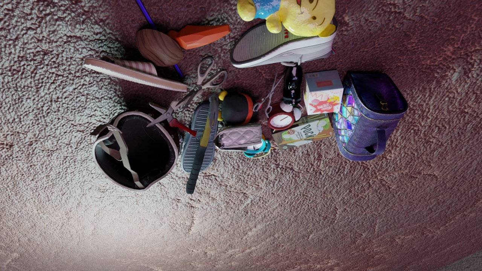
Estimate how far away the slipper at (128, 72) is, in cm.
85.8
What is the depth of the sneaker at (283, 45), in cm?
84.2
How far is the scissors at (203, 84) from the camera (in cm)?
91.8
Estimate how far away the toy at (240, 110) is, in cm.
99.2
